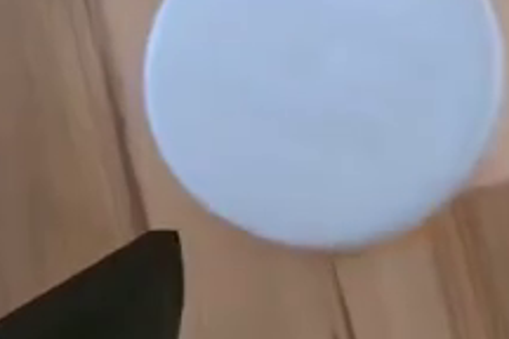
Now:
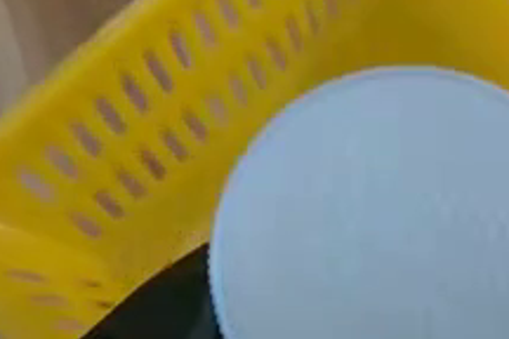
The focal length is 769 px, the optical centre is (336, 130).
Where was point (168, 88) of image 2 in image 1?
out of view
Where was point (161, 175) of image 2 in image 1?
out of view
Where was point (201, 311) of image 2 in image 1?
on the gripper
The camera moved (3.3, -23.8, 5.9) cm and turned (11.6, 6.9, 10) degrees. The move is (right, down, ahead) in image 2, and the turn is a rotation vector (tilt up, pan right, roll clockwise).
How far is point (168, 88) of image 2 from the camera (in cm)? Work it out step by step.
In image 1: out of view, so can't triangulate
Depth ≈ 17.3 cm
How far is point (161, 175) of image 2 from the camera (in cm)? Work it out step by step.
In image 1: out of view, so can't triangulate
Depth ≈ 18.9 cm
